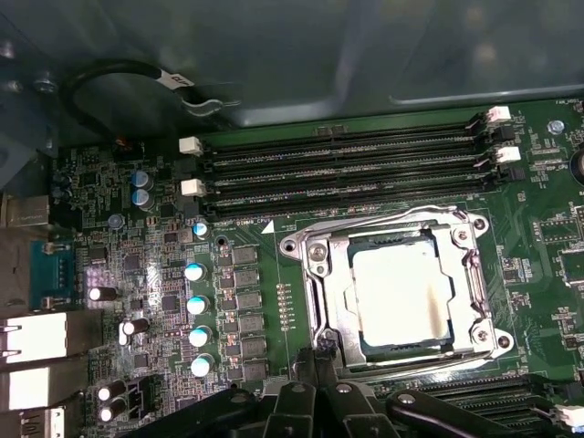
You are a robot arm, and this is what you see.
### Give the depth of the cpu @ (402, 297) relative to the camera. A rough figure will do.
16 cm

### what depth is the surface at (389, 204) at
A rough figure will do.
18 cm

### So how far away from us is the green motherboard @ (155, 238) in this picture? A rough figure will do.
18 cm

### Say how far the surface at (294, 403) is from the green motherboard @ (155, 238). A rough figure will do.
11 cm

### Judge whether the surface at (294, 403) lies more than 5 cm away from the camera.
Yes

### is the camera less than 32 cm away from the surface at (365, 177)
Yes

